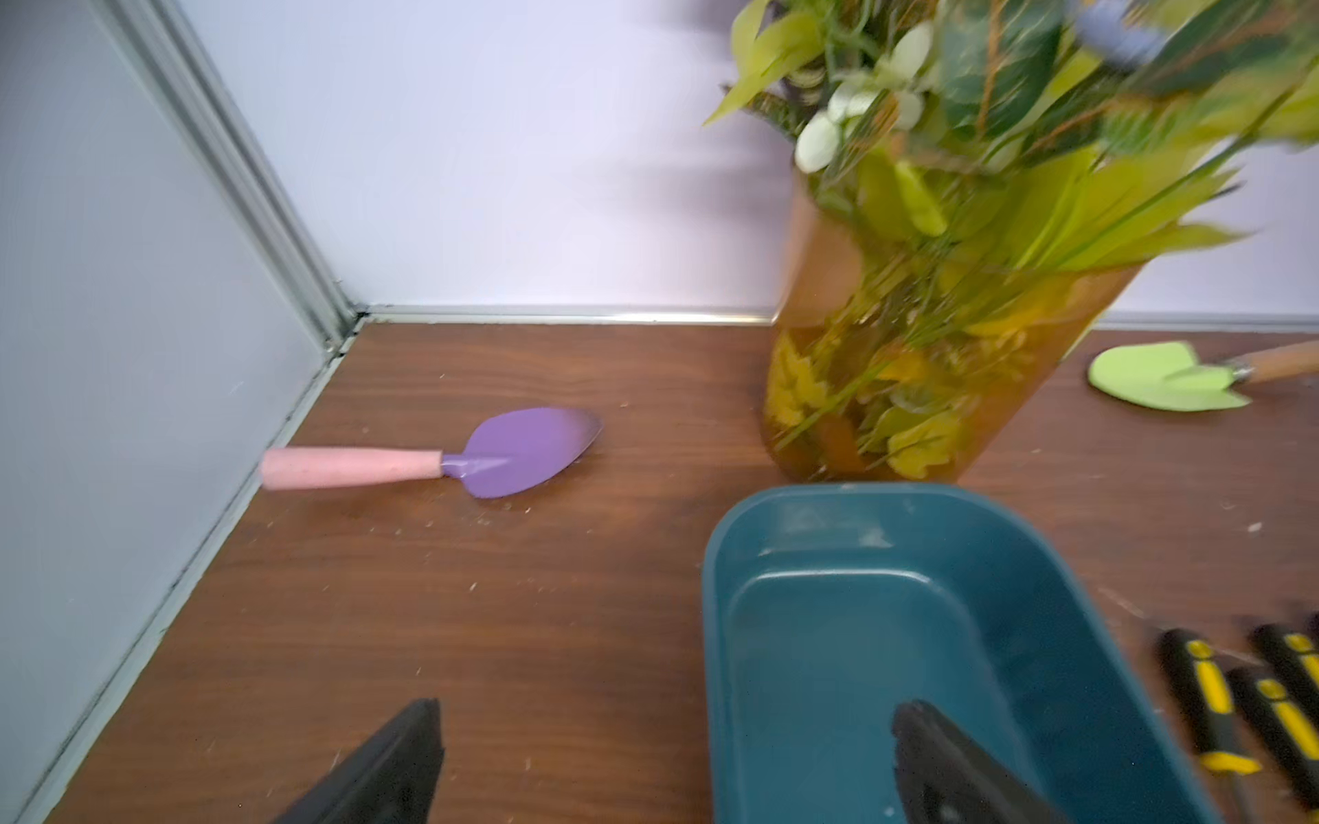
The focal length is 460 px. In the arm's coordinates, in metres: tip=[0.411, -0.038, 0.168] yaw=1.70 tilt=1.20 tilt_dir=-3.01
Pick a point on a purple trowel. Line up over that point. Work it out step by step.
Purple trowel: at (528, 449)
Going straight down, the gripper lands at: (658, 810)
Gap right in the picture: about -0.094 m
Gap up in the picture: about 0.193 m
Picture right, in the arm's axes = (cos(yaw), sin(yaw)) = (cos(1.70), sin(1.70)) = (-0.129, 0.992)
Picture up, in the arm's axes = (-sin(yaw), cos(yaw)) = (-0.992, -0.129)
Move = gap right * picture right + gap up * picture up = -0.094 * (-0.129, 0.992) + 0.193 * (-0.992, -0.129) = (-0.179, -0.118) m
New position = tip + move = (0.411, -0.038) + (-0.179, -0.118) = (0.232, -0.156) m
Distance to move = sqrt((-0.179)^2 + (-0.118)^2) = 0.214 m
Lined up already (within 0.02 m)? 0.214 >= 0.02, so no
